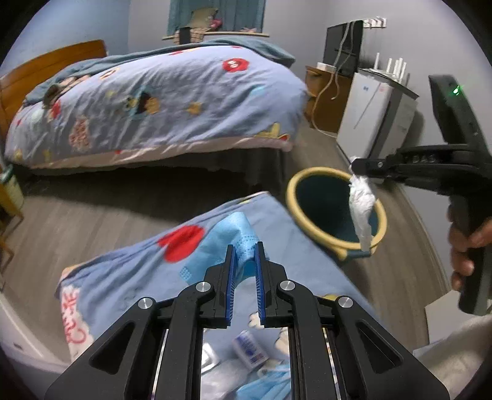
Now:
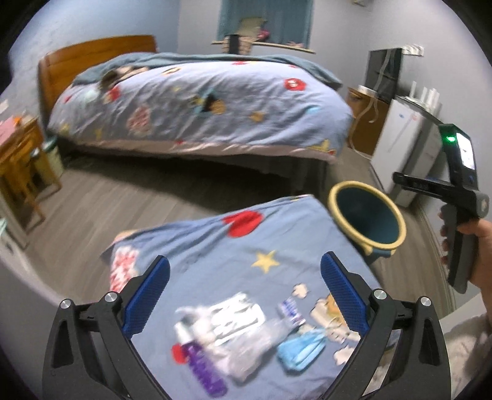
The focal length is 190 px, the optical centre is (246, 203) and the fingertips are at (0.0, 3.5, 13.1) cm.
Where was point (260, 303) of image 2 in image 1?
[211, 342]
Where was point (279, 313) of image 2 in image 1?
[233, 352]
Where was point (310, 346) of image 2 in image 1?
[276, 387]
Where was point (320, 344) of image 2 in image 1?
[288, 383]
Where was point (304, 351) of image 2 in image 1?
[270, 394]
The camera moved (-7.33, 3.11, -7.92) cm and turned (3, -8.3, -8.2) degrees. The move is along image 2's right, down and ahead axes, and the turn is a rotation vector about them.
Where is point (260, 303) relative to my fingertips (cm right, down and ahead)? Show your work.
In image 1: (211, 342)
Lens distortion: too large to triangulate
Estimated depth ≈ 29.6 cm
Right of the camera ≈ 2.5 cm
Down from the camera ≈ 17.4 cm
Offset = (right, down, depth) - fingertips = (2.5, 17.4, 29.6) - (0.0, 3.5, 13.1) = (2.5, 13.9, 16.5) cm
Is that point where the fingertips would close? no
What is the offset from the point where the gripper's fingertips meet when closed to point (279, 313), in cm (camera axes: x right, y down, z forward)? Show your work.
In image 1: (233, 352)
Lens distortion: too large to triangulate
Estimated depth ≈ 28.4 cm
Right of the camera ≈ 5.6 cm
Down from the camera ≈ 18.9 cm
Offset = (right, down, depth) - fingertips = (5.6, 18.9, 28.4) - (0.0, 3.5, 13.1) = (5.6, 15.4, 15.3) cm
Is that point where the fingertips would close? no
